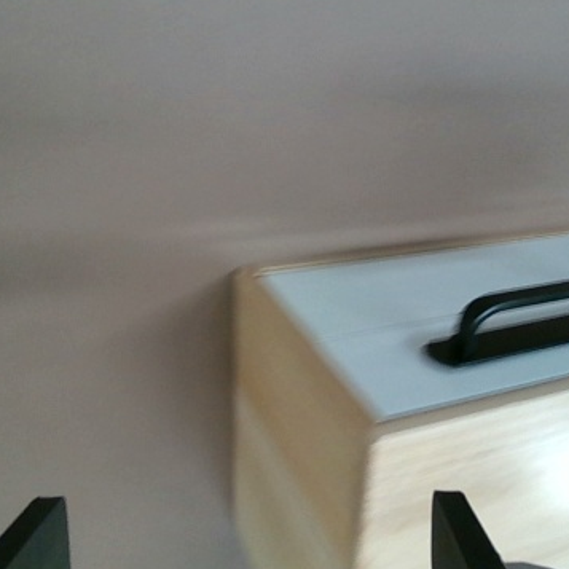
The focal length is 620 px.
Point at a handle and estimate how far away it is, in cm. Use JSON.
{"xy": [560, 319], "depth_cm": 38.5}
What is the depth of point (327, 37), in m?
0.412
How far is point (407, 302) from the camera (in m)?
0.417
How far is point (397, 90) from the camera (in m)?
0.449
